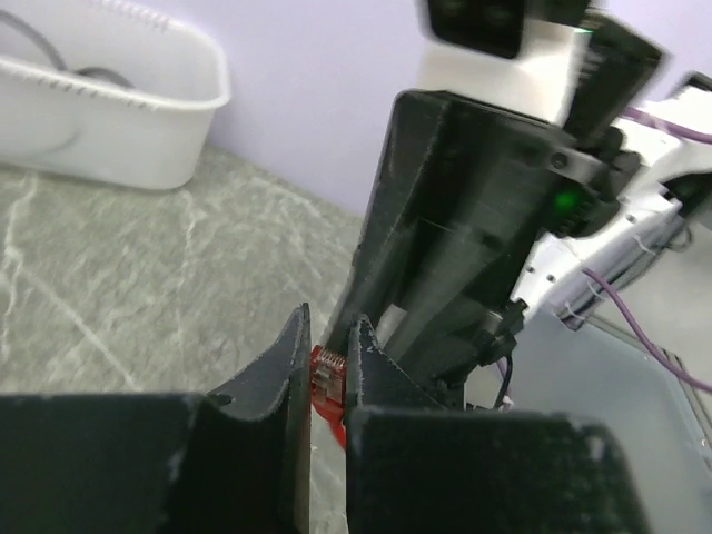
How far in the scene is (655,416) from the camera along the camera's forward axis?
2.268 ft

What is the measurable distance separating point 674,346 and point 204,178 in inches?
35.72

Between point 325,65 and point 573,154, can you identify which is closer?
point 573,154

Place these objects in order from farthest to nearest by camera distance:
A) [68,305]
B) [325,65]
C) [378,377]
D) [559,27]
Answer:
[325,65], [68,305], [559,27], [378,377]

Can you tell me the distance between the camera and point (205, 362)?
437 millimetres

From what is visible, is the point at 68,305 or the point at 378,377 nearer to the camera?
the point at 378,377

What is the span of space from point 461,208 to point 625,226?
36.0 cm

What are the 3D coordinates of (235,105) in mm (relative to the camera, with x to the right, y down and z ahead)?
(-197, -273, 718)

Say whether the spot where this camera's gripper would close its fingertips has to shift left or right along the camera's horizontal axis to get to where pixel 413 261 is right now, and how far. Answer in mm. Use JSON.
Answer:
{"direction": "right", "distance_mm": 30}

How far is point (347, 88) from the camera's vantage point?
668 mm

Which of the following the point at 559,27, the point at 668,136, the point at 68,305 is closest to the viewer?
the point at 559,27

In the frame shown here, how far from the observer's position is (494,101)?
16.9 centimetres

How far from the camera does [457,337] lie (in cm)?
19.0

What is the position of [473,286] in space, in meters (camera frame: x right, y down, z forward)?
(0.048, 0.007, 0.177)

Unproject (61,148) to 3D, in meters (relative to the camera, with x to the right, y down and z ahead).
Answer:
(-0.336, -0.139, 0.494)

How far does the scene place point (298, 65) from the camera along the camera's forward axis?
0.664m

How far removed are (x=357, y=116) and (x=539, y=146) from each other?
578 mm

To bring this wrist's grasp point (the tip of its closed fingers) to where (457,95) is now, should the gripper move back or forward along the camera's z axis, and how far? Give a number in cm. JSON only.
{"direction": "forward", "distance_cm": 2.5}

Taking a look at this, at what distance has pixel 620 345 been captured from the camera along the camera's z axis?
0.808 metres

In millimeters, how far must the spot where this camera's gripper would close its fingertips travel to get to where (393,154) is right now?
68

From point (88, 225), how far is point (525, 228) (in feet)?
1.629

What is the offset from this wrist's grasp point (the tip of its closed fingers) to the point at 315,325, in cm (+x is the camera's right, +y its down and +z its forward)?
(-4.2, 5.0, 38.2)

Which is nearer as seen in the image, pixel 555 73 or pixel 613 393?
pixel 555 73

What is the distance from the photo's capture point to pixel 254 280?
21.40 inches

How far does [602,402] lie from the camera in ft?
2.168

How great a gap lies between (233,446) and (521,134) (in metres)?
0.146

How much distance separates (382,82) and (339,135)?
107mm
